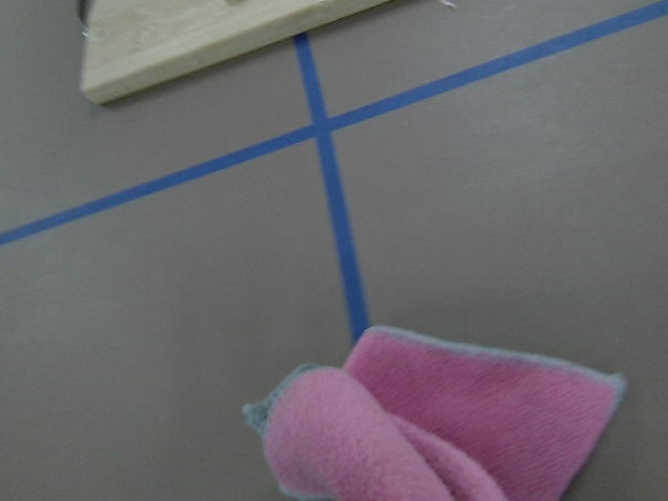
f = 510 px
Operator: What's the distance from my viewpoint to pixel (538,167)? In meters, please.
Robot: 0.261 meters
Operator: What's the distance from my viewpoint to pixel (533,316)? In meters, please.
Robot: 0.234 meters
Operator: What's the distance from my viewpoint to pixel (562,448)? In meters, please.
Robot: 0.207 meters
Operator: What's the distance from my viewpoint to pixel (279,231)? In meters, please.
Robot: 0.291 meters
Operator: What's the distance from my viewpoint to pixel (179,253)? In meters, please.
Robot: 0.305 meters
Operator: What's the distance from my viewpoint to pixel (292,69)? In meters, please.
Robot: 0.335 meters
